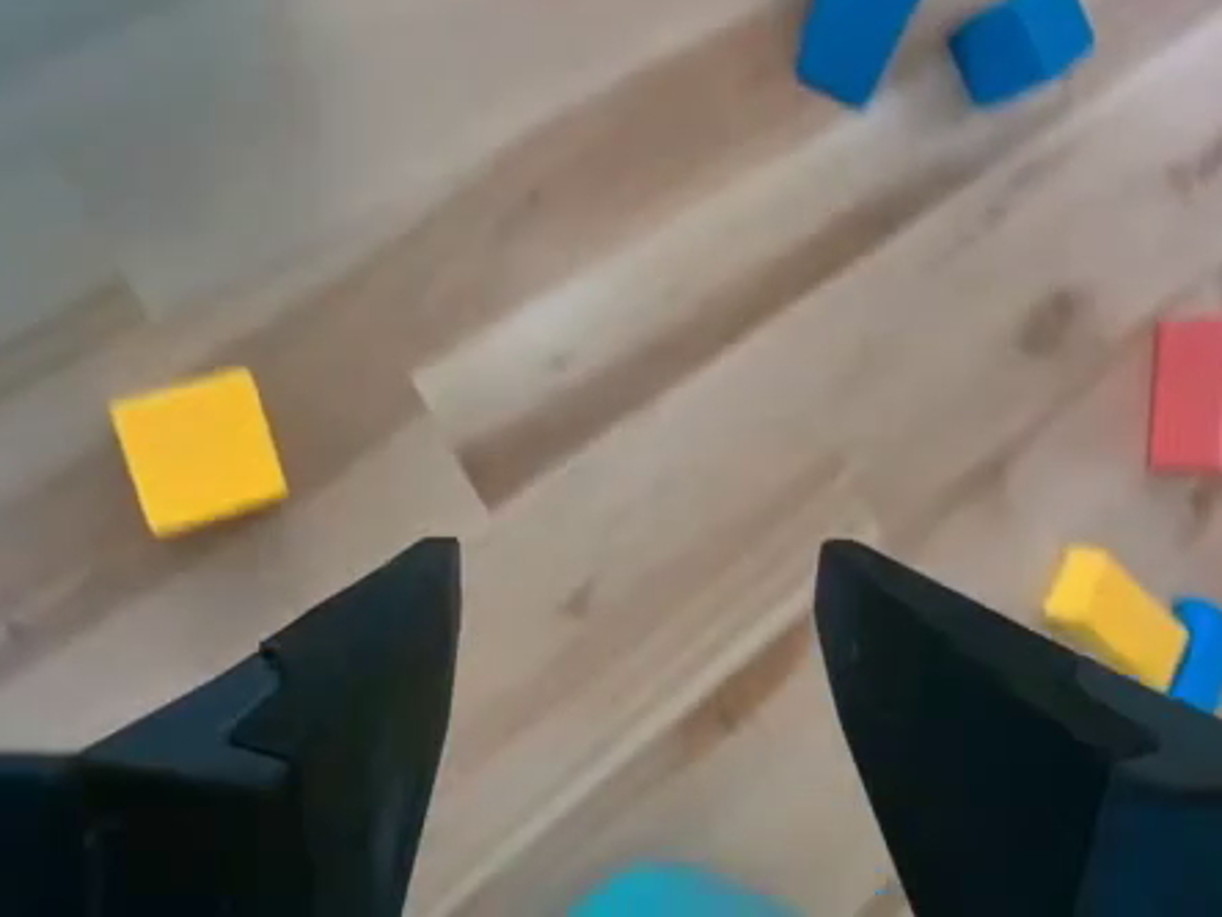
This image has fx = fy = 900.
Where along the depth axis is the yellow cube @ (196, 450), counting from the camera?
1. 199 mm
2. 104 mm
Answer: 1
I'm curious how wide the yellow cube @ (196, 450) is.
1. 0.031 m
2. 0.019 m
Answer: 1
